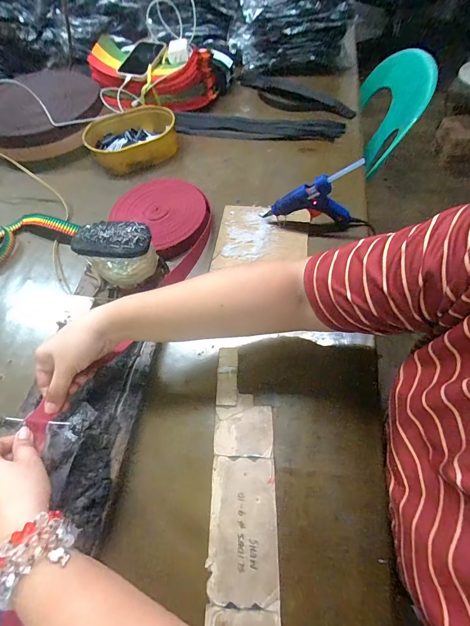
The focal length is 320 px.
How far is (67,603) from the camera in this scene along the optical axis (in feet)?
0.695

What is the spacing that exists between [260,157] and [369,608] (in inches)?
29.84

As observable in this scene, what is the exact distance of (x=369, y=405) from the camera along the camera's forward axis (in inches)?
15.87

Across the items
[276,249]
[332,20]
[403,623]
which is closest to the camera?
[403,623]

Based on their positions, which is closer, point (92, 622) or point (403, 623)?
point (92, 622)

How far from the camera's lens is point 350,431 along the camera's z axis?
39.4 cm

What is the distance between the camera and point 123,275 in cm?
43.4

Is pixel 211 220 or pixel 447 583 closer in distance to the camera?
pixel 447 583

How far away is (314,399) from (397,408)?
0.135 m

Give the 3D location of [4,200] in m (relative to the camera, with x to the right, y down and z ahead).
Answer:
(-0.465, -0.227, 0.645)

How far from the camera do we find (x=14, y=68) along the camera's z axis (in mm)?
867

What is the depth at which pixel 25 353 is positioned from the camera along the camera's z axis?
47.0 cm

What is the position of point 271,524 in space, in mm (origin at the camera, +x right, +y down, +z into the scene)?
(40, 233, 352)

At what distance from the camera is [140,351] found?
1.431 ft

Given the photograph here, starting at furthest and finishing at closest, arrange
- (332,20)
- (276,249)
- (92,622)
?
(332,20) → (276,249) → (92,622)

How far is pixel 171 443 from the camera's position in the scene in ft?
1.321

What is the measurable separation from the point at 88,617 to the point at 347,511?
26.5 cm

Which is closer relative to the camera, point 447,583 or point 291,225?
point 447,583

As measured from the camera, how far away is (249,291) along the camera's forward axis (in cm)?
34.6

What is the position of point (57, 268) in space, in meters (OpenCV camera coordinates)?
(-0.306, -0.077, 0.550)

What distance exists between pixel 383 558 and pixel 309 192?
1.575ft

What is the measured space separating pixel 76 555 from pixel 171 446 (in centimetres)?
16.9

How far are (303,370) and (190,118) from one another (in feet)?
2.172
